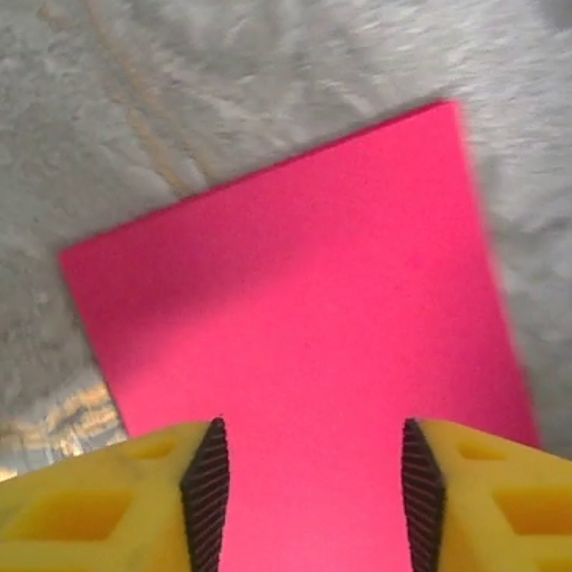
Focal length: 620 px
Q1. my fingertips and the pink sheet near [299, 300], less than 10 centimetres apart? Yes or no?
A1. Yes.

